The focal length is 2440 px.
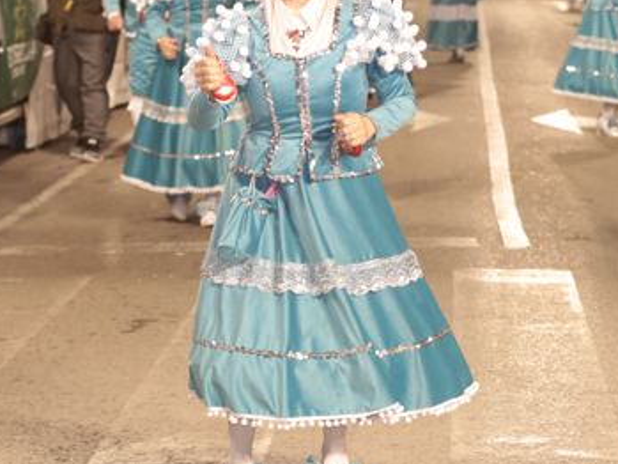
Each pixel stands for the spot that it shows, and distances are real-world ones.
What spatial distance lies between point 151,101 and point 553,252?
2908 mm

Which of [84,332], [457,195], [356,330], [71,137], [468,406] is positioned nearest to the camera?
[356,330]

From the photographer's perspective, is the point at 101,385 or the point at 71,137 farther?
the point at 71,137

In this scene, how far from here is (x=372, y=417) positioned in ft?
23.8

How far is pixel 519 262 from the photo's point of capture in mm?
12754

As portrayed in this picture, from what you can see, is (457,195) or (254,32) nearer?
(254,32)

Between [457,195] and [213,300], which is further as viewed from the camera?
[457,195]

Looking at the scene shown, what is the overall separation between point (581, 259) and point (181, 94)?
2962 millimetres

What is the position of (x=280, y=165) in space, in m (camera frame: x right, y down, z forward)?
(-0.09, -0.20, 7.36)

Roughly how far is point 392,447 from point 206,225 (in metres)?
6.02

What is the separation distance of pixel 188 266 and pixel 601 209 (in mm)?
3349

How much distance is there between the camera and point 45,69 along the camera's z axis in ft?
61.8

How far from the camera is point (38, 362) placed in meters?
10.0

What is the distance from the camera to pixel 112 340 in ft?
34.4

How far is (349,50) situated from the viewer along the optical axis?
7346 millimetres

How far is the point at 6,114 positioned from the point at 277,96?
10.7 m

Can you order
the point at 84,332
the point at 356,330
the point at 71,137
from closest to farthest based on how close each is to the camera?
the point at 356,330 → the point at 84,332 → the point at 71,137

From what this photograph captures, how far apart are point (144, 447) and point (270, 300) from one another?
1292mm

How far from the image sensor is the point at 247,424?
732 centimetres

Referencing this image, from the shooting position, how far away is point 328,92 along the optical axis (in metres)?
7.38

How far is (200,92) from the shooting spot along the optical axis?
749 cm

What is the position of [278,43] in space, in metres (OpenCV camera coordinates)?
(-0.09, -0.57, 7.38)

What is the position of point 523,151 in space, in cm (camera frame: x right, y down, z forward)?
(162, -61, 1834)
